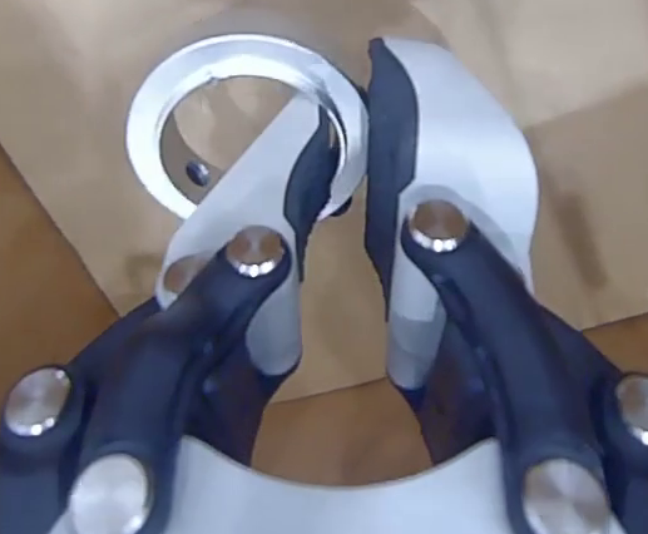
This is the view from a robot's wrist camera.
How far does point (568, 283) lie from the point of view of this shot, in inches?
7.8
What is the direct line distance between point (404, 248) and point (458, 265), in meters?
0.008
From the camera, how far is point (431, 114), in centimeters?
9.5
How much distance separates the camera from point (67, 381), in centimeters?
8.0
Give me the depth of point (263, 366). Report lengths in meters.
0.096
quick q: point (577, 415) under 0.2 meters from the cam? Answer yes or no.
yes
